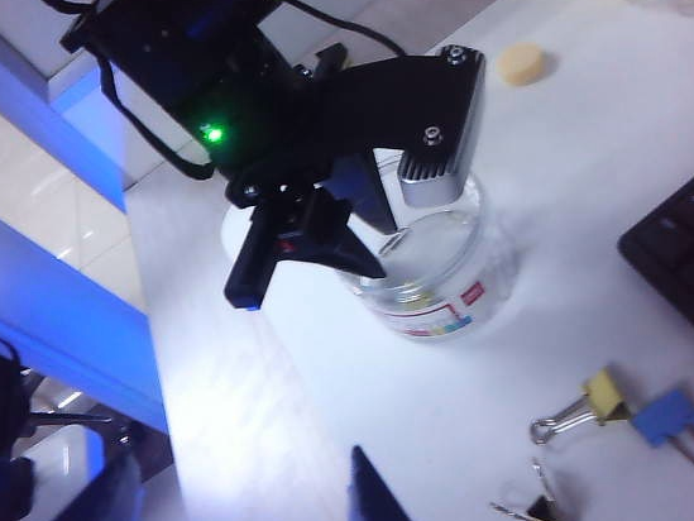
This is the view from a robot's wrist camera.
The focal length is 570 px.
**Could you work out how far sideways the hand needs to shift to line up with the box located at (445, 273) (cm)? Answer in JSON. Use signs: + is right.**
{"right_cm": 8.2}

**From the camera, how far is the box located at (445, 273) (cm)? Answer in JSON.**
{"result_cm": 30.4}

